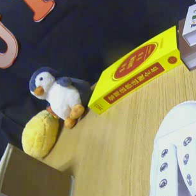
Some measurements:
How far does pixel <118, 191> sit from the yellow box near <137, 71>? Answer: 279 millimeters.
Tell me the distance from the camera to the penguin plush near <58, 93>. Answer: 643 millimeters.
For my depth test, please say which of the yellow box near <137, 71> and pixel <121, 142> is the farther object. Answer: The yellow box near <137, 71>.
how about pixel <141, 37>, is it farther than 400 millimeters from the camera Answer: Yes.
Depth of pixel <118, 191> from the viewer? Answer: 286 millimeters.
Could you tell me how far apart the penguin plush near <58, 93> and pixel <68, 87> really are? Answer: 37 millimeters.
